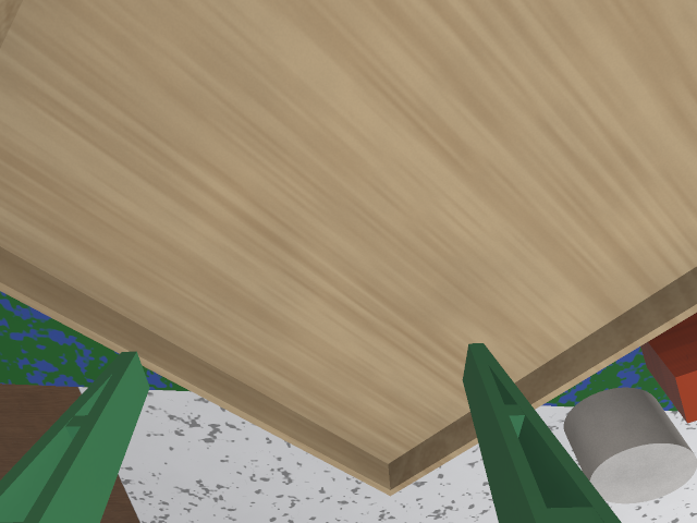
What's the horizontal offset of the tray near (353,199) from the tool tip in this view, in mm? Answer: Right 14 millimetres
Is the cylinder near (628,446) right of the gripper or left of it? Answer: Right
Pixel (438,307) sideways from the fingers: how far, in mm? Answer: Right 54 millimetres
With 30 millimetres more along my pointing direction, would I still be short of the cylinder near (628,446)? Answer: Yes
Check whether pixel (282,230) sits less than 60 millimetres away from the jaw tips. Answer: No
